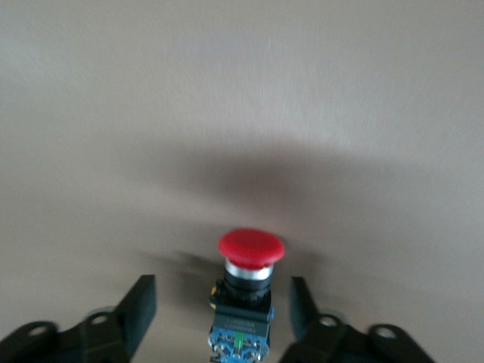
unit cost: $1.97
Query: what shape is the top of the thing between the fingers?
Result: round, mushroom-like dome
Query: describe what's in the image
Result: A red mushroom-head push button with a metal collar and a blue-and-black body sits between two black gripper fingers over a plain greyish surface.
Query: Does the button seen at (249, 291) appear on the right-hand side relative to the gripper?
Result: yes
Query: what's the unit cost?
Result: $1.97
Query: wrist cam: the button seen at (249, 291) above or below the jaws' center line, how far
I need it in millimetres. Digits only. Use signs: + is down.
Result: 3
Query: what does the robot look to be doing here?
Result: It seems to be picking up or placing a red push button.
